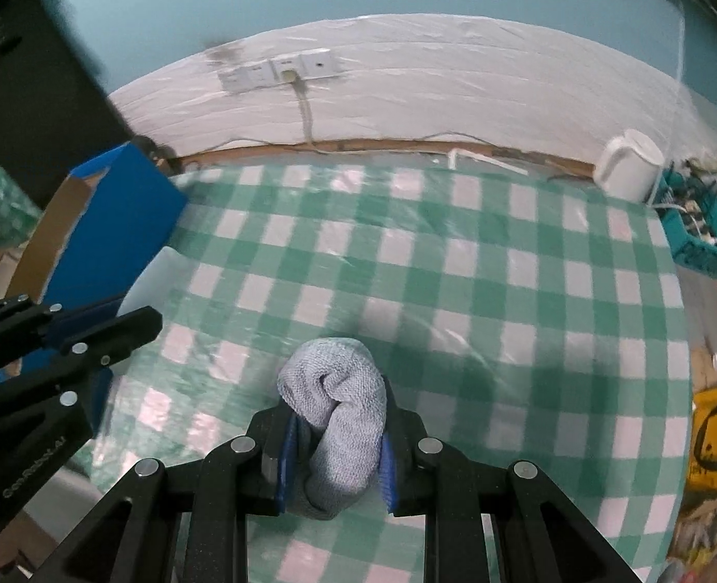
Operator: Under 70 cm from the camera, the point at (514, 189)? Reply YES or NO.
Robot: YES.
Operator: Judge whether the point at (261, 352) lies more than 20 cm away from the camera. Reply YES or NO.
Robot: YES.
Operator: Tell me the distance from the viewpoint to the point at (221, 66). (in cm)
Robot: Roughly 66.2 cm.
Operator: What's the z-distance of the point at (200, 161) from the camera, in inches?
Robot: Roughly 39.7 in.
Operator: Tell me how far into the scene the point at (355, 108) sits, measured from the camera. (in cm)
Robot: Roughly 76.8 cm.
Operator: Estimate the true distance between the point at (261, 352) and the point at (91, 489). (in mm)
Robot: Roughly 256 mm.
